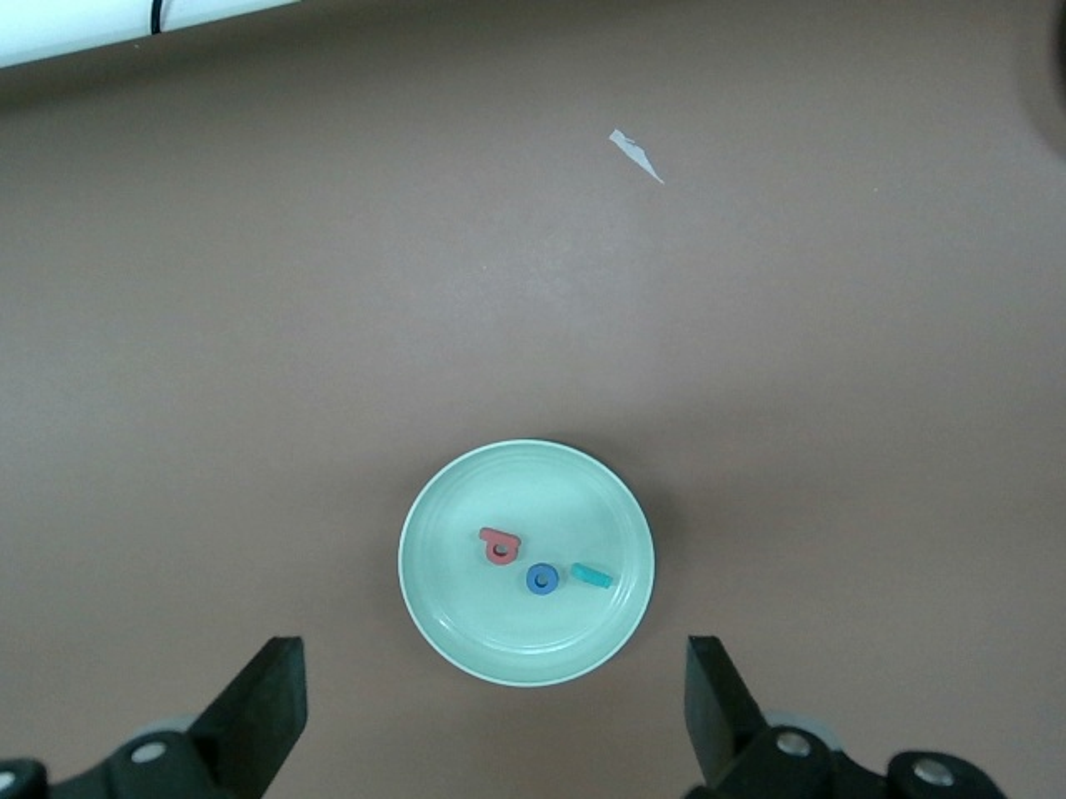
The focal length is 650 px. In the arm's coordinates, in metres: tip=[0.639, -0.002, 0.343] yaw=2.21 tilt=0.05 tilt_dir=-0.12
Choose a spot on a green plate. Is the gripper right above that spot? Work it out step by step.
Green plate: pixel (502, 625)
Where the gripper would land: (542, 428)
Error right in the picture ≈ -0.035 m
Error up in the picture ≈ -0.160 m
Picture right, in the arm's axes = (cos(yaw), sin(yaw)) = (cos(2.21), sin(2.21)) = (-0.597, 0.803)
Picture up, in the arm's axes = (-sin(yaw), cos(yaw)) = (-0.803, -0.597)
Move = error right × picture right + error up × picture up = -0.035 × (-0.597, 0.803) + (-0.160) × (-0.803, -0.597) = (0.149, 0.067) m
Goal = tip + move = (0.639, -0.002) + (0.149, 0.067) = (0.788, 0.065) m
Distance to move = √(0.149² + 0.067²) = 0.163 m
Lined up (within 0.02 m)? 0.163 ≥ 0.02, so no
